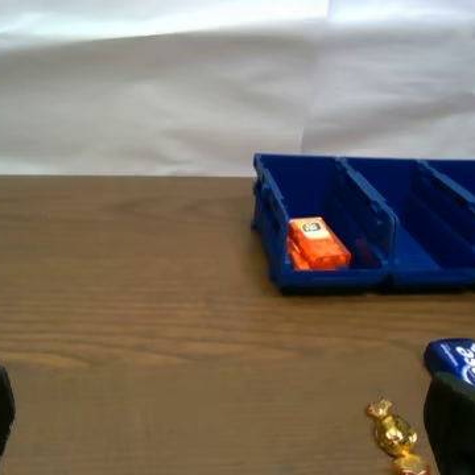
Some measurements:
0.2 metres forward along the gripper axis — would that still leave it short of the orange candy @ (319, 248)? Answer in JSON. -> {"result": true}
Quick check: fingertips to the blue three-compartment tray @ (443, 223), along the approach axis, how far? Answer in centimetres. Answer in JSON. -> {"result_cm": 34.9}
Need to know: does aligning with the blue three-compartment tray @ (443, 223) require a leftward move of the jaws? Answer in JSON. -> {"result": false}
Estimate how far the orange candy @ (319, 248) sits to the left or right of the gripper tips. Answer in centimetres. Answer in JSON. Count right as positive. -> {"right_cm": 8.2}
